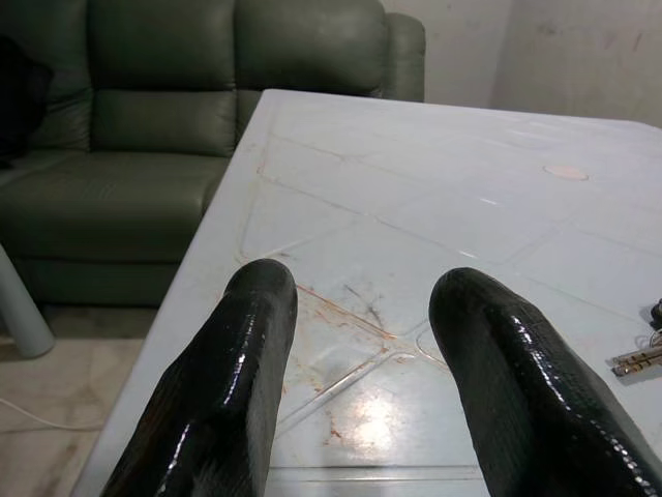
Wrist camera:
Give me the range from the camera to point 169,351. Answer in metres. ~0.198 metres
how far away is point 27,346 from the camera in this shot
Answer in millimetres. ~1026 millimetres
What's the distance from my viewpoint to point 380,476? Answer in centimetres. ~15.5 centimetres
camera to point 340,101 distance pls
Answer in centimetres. ~76.6 centimetres
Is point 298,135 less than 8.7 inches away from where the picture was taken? No
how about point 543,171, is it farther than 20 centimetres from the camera Yes
